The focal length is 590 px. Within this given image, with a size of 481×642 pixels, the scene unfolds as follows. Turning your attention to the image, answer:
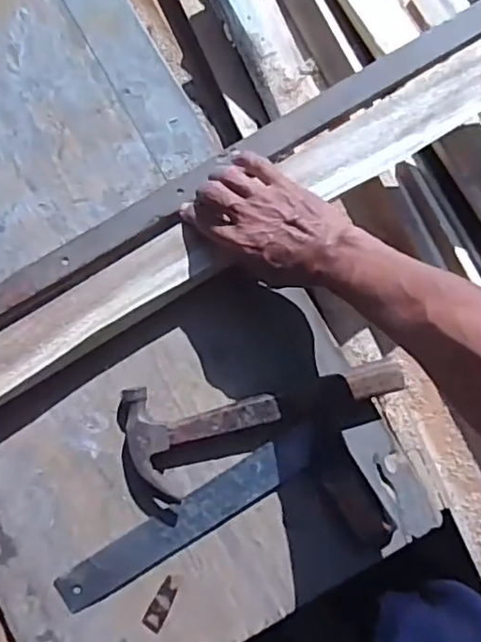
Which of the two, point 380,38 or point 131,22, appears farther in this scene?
point 380,38

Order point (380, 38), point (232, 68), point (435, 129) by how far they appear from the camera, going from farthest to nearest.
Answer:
point (232, 68) > point (380, 38) > point (435, 129)

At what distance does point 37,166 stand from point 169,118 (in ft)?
0.494

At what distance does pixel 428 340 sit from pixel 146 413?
290 mm

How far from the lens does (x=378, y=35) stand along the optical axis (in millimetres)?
693

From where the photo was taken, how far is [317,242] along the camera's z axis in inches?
19.07

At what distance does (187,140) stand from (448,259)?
0.341m

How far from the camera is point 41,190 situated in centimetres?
60.1

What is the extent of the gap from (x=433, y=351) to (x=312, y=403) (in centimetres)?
20.9

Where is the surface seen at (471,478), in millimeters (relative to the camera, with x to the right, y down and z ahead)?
(270, 180, 743)

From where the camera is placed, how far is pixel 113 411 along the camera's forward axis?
0.592 metres

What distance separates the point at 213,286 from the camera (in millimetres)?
581

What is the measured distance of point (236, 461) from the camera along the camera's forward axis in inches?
23.35

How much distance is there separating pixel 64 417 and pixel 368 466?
29.7 cm

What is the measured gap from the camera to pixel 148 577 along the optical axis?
593 millimetres

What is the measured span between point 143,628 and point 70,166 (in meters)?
0.459

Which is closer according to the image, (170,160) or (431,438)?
(170,160)

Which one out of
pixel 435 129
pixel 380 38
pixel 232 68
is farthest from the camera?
pixel 232 68

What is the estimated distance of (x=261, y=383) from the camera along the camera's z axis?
23.30 inches

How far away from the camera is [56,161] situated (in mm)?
601

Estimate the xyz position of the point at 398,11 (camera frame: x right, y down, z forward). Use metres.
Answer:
(0.200, -0.390, 0.712)

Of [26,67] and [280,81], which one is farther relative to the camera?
[280,81]

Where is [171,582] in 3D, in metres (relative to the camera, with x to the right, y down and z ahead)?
(-0.067, 0.244, 0.593)
